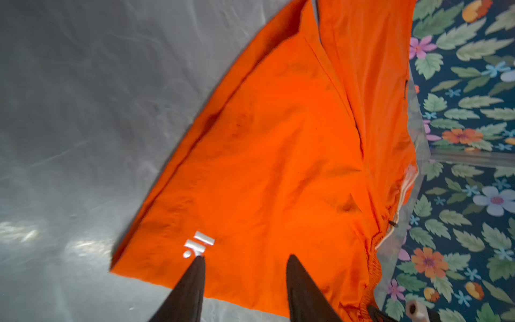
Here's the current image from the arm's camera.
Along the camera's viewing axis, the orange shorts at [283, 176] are 23 cm out.
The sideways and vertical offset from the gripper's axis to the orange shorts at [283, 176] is 5 cm to the right and 3 cm down.
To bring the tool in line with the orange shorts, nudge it right.
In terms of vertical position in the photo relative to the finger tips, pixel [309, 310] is further down.
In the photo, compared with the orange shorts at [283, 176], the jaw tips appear lower.
